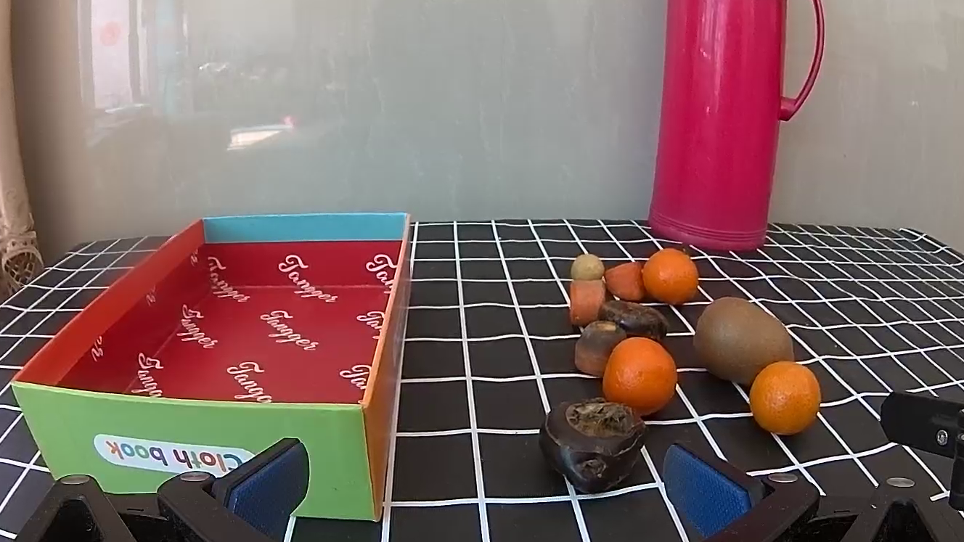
The span of the dark wrinkled fruit at (591, 442) from edge to edge is 4.4 centimeters.
Along the camera's viewing axis, the dark wrinkled fruit at (591, 442) is 22.0 centimeters out.
Along the camera's viewing axis, the brown kiwi at (740, 337) is 28.0 centimeters out.
The Euclidean distance from the box at (256, 331) to the brown kiwi at (740, 337) measures 30.2 centimeters.
The box lies at roughly 33.9 centimeters from the camera.
